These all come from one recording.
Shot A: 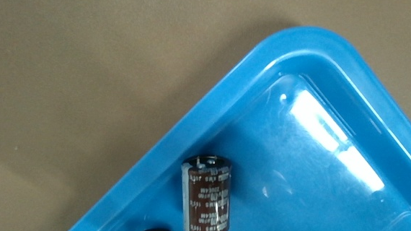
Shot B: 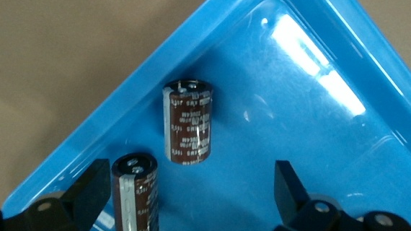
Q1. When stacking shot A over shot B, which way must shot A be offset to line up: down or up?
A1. Up.

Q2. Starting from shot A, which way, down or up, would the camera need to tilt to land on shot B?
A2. Down.

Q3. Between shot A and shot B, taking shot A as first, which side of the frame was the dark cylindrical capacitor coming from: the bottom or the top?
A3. The bottom.

